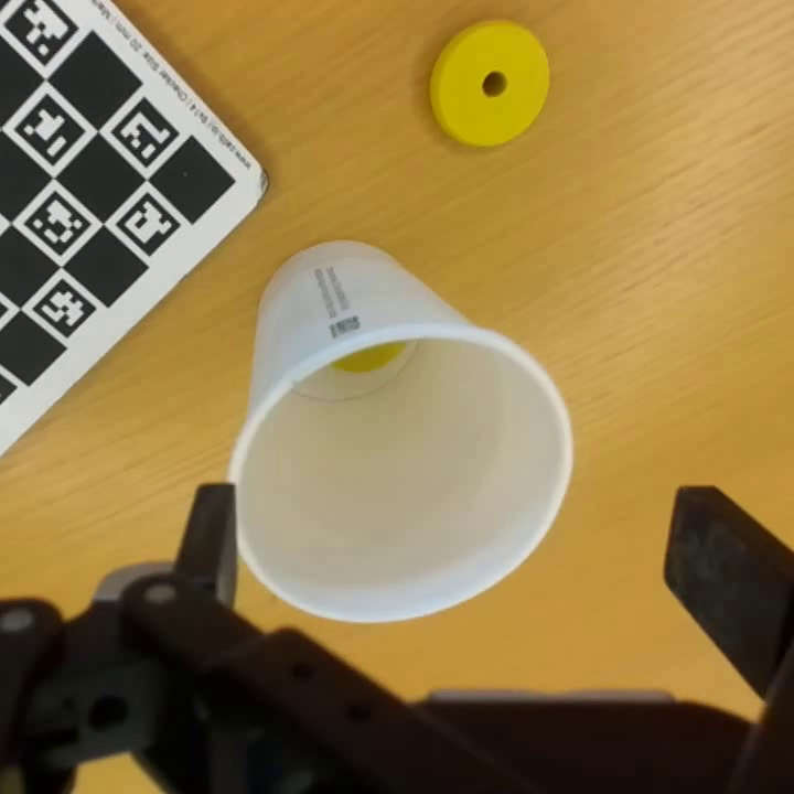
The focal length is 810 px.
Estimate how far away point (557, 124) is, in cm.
27.0
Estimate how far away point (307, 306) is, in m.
0.22
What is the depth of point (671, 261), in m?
0.30
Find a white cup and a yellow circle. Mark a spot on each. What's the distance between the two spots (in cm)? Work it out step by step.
White cup: pixel (405, 453), depth ~ 26.3 cm
Yellow circle: pixel (493, 64), depth ~ 24.8 cm
Difference in the image plane ~ 12.3 cm
Depth difference = 26.3 - 24.8 = 1.5 cm
Straight-line distance = sqrt(difference in the image plane**2 + depth difference**2) = sqrt(12.3**2 + 1.5**2) = 12.4 cm
